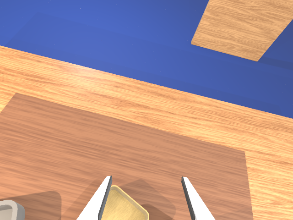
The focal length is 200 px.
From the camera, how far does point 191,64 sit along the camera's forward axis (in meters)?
1.719

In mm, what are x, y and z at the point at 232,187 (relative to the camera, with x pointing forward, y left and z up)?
(486, -211, -190)

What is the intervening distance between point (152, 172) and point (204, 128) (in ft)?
0.676

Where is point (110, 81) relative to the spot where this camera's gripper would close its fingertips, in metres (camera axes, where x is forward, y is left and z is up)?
(0.470, 0.111, 0.137)

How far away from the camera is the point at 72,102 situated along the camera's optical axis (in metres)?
0.539

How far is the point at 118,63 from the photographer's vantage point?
61.42 inches

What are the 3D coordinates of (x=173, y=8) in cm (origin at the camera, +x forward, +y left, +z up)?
(222.6, -30.7, 114.3)

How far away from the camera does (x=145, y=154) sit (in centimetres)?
49.2

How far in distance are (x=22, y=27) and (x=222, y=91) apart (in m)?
1.695

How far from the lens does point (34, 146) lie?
1.483 feet

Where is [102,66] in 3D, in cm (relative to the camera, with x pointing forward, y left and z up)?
(151.0, 33.8, 33.4)

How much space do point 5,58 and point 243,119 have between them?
2.452 feet

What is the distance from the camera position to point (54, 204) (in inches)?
15.57

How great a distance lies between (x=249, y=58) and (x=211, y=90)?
0.675m

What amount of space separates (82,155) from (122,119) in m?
0.137

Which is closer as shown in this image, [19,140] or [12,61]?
[19,140]

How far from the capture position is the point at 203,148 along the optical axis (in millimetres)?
533

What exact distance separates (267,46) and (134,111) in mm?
1769

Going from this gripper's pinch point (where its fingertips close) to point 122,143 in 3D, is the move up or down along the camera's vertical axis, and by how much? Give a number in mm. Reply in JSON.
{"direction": "down", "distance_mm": 35}

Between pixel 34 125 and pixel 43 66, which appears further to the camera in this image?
pixel 43 66

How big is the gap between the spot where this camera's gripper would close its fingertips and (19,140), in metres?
0.430

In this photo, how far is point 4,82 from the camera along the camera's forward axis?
0.536 metres

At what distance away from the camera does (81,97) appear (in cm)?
55.4

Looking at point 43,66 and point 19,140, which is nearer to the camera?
point 19,140

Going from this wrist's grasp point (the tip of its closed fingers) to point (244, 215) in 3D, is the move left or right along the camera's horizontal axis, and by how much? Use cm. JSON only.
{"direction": "right", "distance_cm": 22.3}
